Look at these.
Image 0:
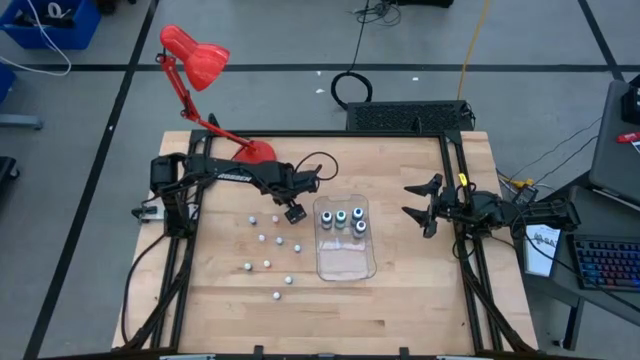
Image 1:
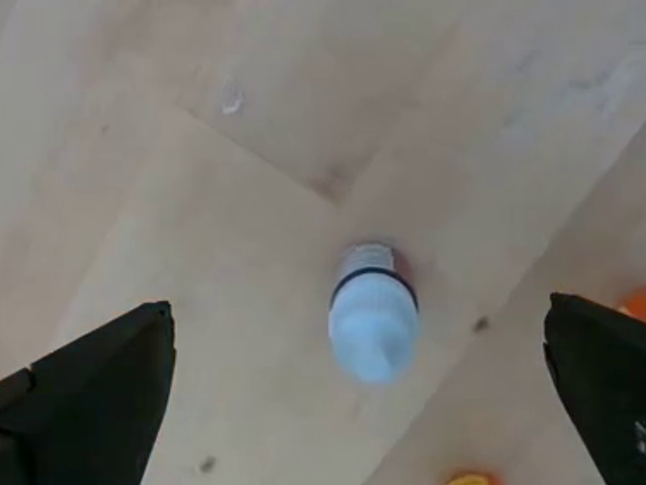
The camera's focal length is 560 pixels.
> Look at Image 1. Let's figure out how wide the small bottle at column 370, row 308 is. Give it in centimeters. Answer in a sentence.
The small bottle at column 370, row 308 is approximately 1.7 centimeters in width.
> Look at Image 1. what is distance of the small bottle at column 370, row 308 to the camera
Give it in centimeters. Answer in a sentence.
In camera coordinates, the small bottle at column 370, row 308 has a depth of 10.2 centimeters.
